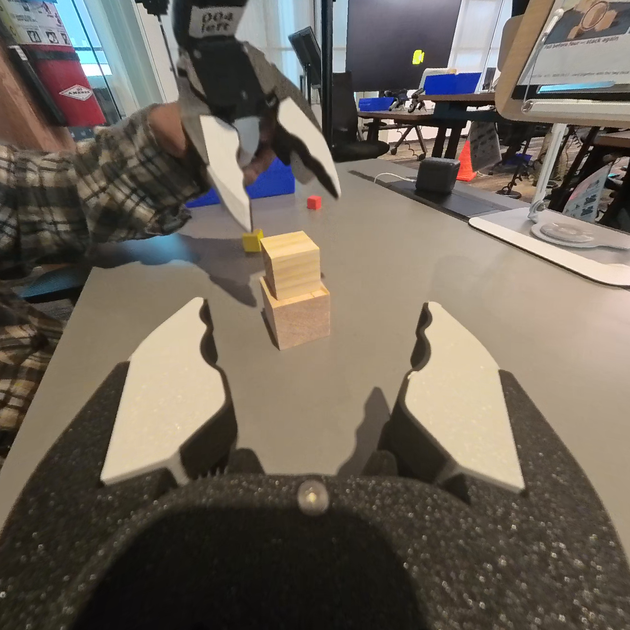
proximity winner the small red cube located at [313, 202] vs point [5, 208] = point [5, 208]
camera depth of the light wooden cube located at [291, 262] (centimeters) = 20.2
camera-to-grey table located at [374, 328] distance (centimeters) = 26.2
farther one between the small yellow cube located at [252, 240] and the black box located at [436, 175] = black box
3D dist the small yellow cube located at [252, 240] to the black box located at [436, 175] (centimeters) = 43.3
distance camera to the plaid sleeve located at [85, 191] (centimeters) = 30.9
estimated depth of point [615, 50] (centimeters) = 27.8
